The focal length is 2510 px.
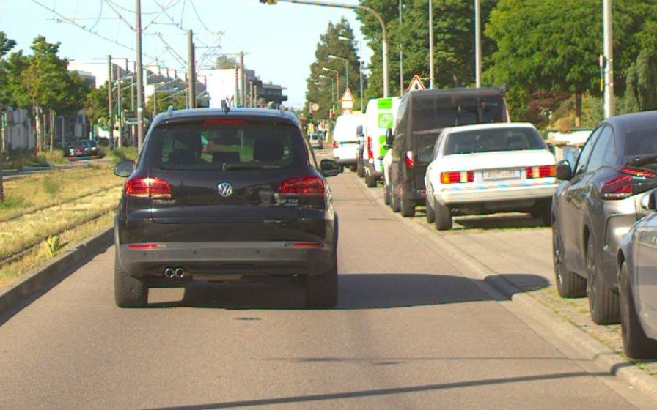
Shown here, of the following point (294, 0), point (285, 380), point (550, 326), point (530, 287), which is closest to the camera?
point (285, 380)

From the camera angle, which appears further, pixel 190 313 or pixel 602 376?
pixel 190 313

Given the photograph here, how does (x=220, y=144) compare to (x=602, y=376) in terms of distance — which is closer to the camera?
(x=602, y=376)

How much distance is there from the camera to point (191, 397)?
1414 centimetres

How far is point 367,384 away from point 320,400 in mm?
917

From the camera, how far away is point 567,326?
18975 millimetres

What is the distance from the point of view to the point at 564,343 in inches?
693

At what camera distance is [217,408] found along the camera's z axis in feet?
44.2

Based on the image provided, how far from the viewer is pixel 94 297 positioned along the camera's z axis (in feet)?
71.9

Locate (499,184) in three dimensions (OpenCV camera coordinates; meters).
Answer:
(2.33, -0.29, 34.24)

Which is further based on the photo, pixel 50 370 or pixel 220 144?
pixel 220 144

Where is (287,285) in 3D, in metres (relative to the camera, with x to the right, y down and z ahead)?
(-0.33, 0.65, 20.24)

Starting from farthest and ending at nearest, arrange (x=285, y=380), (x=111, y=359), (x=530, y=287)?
(x=530, y=287) → (x=111, y=359) → (x=285, y=380)

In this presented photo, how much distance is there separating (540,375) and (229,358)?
2182 millimetres

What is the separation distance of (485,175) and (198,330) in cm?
1581

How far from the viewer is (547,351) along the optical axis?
1694cm

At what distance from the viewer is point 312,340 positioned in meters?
17.8

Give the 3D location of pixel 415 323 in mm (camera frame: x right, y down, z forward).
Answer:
(658, 894, 19032)

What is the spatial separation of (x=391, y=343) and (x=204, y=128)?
3135 millimetres

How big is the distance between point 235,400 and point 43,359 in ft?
8.81

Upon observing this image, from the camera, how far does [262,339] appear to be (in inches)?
701

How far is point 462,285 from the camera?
23439 mm

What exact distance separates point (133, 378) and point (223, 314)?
5.13m
